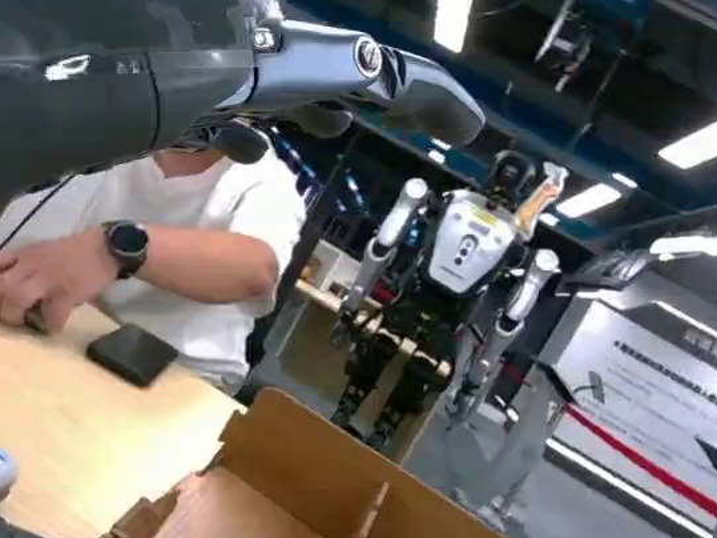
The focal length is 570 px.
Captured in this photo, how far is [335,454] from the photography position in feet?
1.148

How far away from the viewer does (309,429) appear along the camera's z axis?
0.352m

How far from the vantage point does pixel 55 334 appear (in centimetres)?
59.0

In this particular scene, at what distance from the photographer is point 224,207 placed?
870mm

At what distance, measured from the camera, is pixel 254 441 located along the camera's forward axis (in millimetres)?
358

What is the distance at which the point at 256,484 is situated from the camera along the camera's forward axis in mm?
359

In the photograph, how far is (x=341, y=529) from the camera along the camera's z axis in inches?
13.78

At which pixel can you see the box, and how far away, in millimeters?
[297, 496], 354 millimeters

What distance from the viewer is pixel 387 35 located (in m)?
4.456
